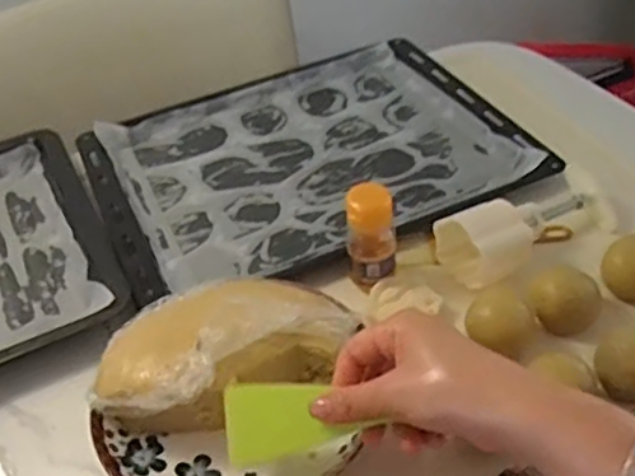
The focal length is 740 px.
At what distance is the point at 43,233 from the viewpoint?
673 mm

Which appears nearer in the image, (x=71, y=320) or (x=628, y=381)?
(x=628, y=381)

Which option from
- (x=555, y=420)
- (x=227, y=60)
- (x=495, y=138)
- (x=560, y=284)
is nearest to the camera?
(x=555, y=420)

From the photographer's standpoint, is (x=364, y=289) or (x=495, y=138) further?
(x=495, y=138)

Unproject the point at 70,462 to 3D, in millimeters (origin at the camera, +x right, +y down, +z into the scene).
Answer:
(-166, 151, 495)

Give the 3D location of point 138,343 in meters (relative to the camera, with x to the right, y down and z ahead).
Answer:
(-0.121, 0.071, 0.497)

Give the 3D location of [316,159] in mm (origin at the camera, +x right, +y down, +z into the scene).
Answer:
(-1, -77, 730)

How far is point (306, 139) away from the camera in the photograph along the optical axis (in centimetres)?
75.4

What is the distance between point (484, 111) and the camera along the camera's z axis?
2.401 ft

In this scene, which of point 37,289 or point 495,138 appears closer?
point 37,289

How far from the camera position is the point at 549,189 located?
638 millimetres

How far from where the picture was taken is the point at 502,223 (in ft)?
1.82

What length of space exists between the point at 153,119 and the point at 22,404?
0.35 m

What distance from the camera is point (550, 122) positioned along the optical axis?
2.441 feet

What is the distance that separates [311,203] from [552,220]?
0.21 m

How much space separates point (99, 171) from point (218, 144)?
12.1 cm

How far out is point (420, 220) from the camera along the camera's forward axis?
2.095 ft

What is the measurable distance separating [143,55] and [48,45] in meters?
0.11

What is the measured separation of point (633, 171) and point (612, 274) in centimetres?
15.8

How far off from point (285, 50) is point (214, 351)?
1.909ft

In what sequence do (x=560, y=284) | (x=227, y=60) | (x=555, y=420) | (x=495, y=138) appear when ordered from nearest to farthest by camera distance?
(x=555, y=420)
(x=560, y=284)
(x=495, y=138)
(x=227, y=60)

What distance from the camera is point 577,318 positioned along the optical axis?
0.53 m

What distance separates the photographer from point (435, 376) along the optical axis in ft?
1.31
